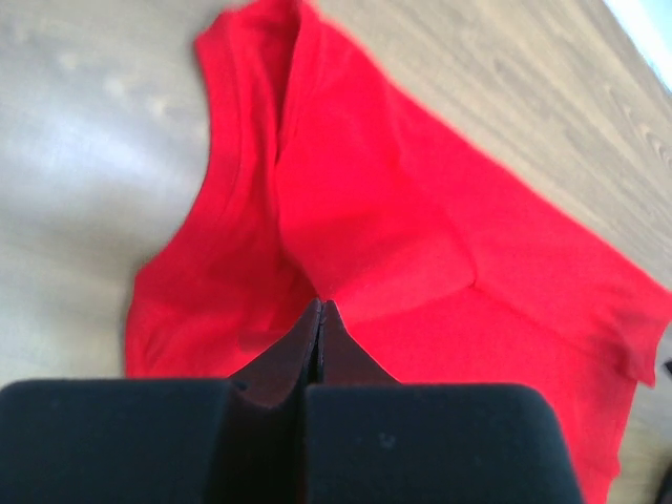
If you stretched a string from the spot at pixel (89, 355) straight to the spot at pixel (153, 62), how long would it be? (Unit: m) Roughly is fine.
0.17
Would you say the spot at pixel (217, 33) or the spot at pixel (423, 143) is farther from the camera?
spot at pixel (423, 143)
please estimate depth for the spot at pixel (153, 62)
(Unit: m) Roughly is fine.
0.23
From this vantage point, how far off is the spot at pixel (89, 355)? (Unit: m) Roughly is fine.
0.23
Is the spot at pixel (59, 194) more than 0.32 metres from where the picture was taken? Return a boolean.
False
